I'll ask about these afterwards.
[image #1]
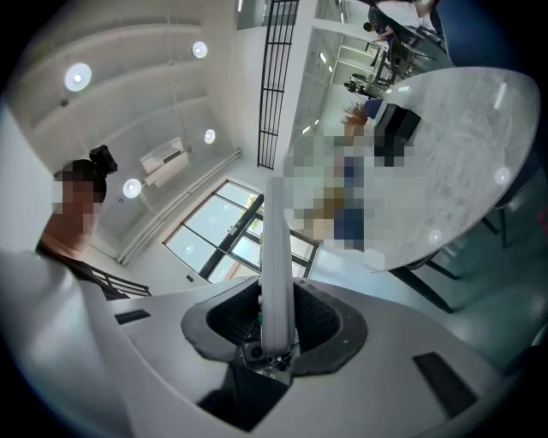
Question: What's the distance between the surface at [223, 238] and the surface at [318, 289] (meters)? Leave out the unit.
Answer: 4.12

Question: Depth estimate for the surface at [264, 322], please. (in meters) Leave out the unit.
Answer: 0.07

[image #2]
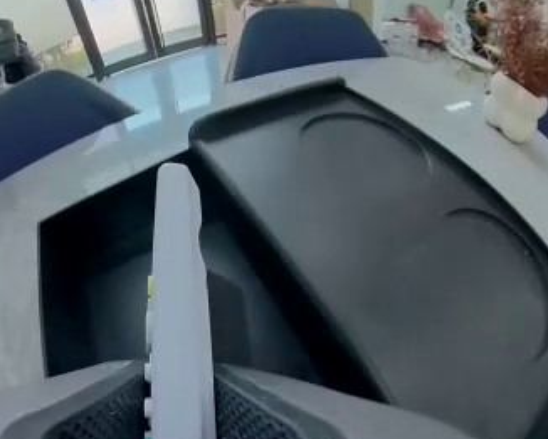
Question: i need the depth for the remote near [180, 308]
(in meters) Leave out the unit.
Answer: 0.09

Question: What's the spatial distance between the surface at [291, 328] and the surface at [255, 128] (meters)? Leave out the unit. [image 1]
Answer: 5.31

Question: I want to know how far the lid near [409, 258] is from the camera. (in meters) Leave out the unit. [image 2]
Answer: 0.13

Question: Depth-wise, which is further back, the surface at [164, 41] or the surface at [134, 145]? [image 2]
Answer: surface at [164, 41]

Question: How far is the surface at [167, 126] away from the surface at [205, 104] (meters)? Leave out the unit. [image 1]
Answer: 1.57

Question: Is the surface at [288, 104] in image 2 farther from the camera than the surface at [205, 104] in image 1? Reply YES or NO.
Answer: NO

